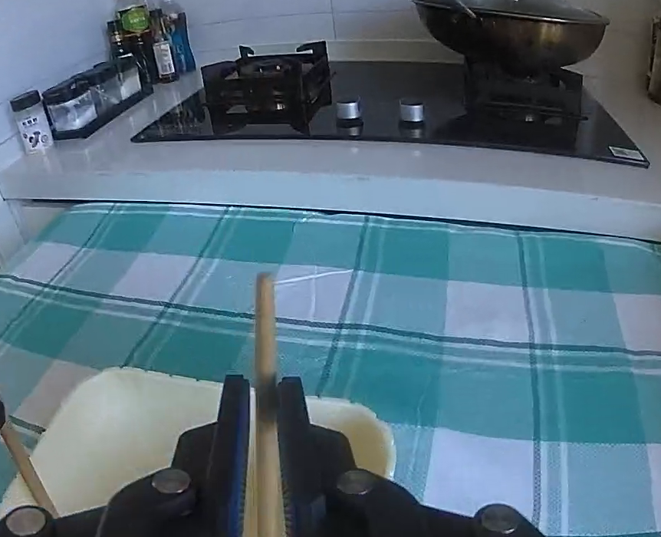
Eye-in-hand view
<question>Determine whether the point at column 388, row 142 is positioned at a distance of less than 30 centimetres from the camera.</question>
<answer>nope</answer>
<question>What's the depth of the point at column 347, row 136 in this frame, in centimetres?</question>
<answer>about 59 centimetres</answer>
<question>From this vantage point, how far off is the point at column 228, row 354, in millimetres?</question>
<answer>about 396 millimetres</answer>
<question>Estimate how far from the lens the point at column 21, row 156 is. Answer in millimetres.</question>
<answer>about 695 millimetres</answer>
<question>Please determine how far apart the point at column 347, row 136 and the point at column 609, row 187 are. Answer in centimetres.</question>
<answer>about 34 centimetres</answer>
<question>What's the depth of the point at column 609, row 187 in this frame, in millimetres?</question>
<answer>about 475 millimetres</answer>
